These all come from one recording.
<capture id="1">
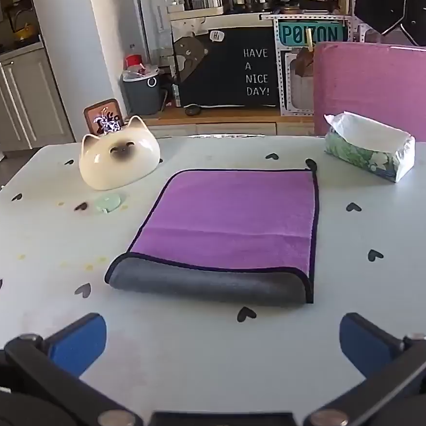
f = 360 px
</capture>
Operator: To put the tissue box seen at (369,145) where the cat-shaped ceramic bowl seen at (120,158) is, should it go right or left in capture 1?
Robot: left
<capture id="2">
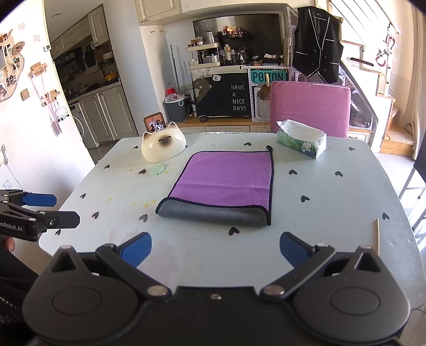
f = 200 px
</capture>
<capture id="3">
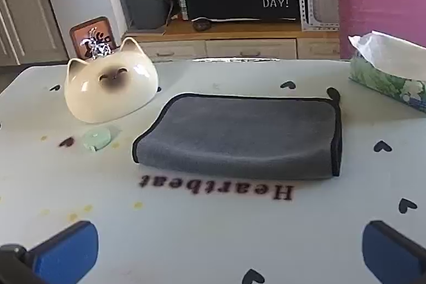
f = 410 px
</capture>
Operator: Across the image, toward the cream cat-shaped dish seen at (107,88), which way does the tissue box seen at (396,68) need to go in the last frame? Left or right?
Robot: left
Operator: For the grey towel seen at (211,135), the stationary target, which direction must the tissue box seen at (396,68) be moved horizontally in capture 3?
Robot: left
